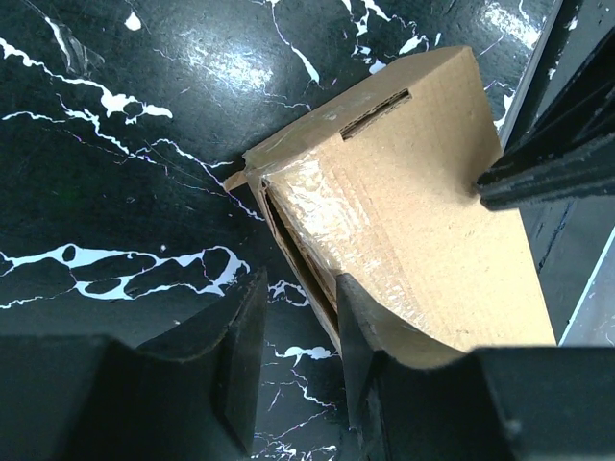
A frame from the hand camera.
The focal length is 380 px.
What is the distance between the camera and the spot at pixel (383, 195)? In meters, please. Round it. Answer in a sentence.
The camera is separated from the spot at pixel (383, 195) by 0.14 m.

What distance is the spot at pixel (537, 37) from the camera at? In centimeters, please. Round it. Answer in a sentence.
The spot at pixel (537, 37) lies at roughly 21 cm from the camera.

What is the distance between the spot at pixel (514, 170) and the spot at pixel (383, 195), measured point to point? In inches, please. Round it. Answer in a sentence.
Measured in 3D, the distance from the spot at pixel (514, 170) to the spot at pixel (383, 195) is 2 in.

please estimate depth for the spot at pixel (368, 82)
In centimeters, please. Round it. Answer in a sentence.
Measured from the camera, the spot at pixel (368, 82) is 17 cm away.

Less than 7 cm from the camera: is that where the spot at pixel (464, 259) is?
No

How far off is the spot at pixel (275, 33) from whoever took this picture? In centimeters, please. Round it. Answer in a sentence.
Along the camera's viewing axis, the spot at pixel (275, 33) is 16 cm out.

